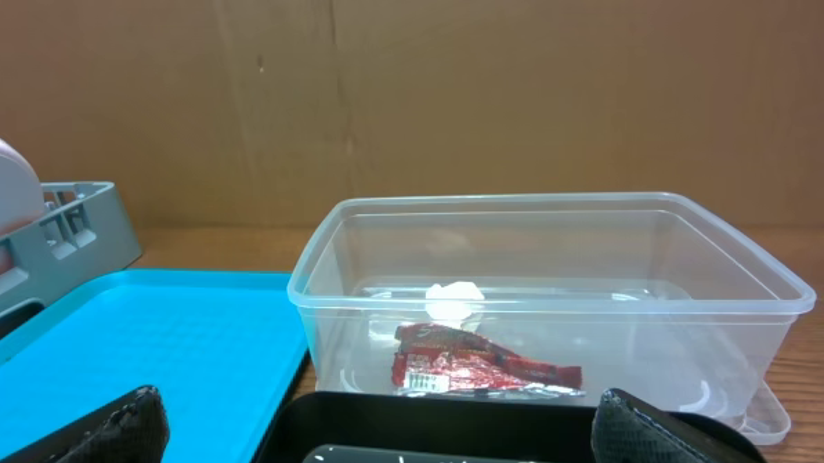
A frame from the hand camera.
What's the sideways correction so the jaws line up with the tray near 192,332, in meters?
0.184 m left

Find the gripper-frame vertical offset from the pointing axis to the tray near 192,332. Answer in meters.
0.188 m down

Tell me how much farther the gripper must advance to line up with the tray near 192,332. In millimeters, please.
roughly 292 mm

